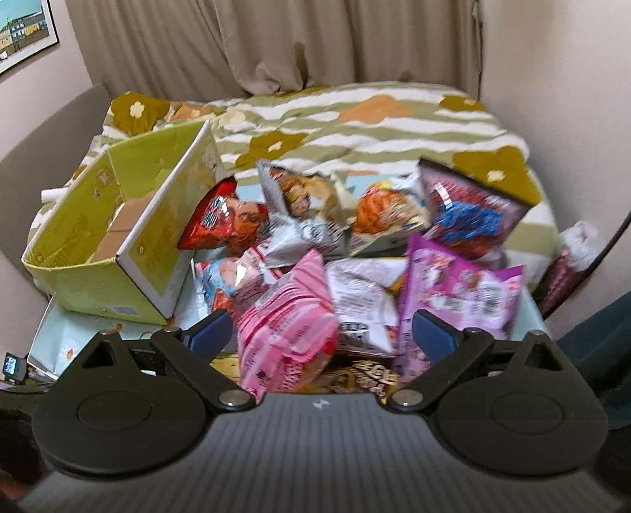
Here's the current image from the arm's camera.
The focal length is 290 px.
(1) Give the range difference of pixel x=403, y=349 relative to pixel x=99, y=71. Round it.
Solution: about -93 cm
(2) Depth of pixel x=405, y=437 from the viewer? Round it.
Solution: about 4 cm
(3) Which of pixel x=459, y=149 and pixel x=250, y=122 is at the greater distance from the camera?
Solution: pixel x=250, y=122
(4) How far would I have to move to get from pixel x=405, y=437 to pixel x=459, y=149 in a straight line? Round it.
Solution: about 90 cm
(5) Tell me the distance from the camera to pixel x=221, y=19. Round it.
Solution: about 99 cm
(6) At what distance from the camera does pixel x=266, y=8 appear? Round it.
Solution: about 101 cm
